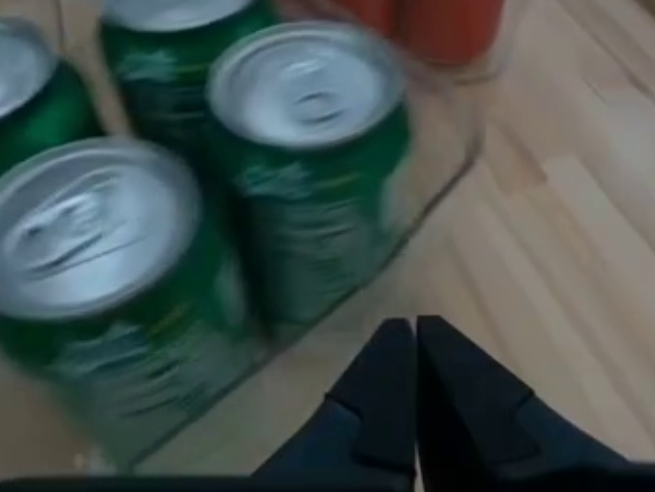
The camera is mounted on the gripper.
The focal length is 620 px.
What's the as-the-crow-flies distance from the green cans at (160, 193) to the spot at pixel (333, 173)? Answer: Around 4.6 cm, point to point.
Need the camera-distance difference: the spot at pixel (465, 10) minus the spot at pixel (64, 331). Answer: 18.8 cm more distance.
closest to cam between the spot at pixel (458, 152) and the spot at pixel (333, 173)? Answer: Pretty sure it's the spot at pixel (333, 173).
How far away does the green cans at (160, 193) sit from the point where this was shot? Answer: Close to 16.0 cm.
Estimate the distance from the camera to the spot at pixel (125, 291). Answer: Its depth is about 14.4 cm.
For this image, is the camera closer to the spot at pixel (494, 204) or not, when compared with the spot at pixel (363, 158)? Yes or no? Answer: No.
